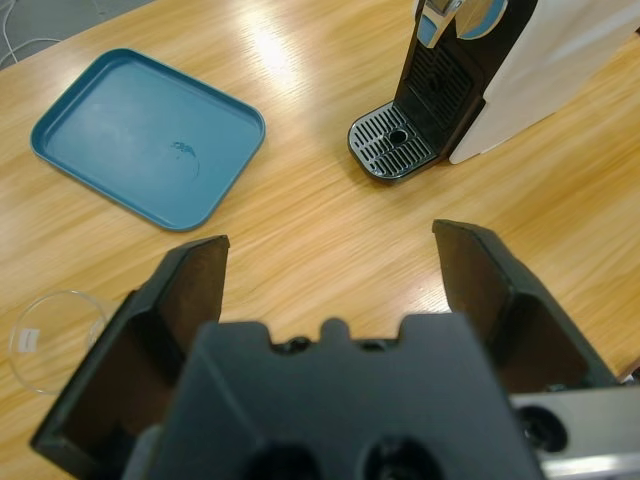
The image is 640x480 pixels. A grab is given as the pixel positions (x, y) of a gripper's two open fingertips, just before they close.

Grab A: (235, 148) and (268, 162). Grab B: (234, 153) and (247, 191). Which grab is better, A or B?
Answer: A

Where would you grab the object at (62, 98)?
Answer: [[185, 90], [198, 74]]

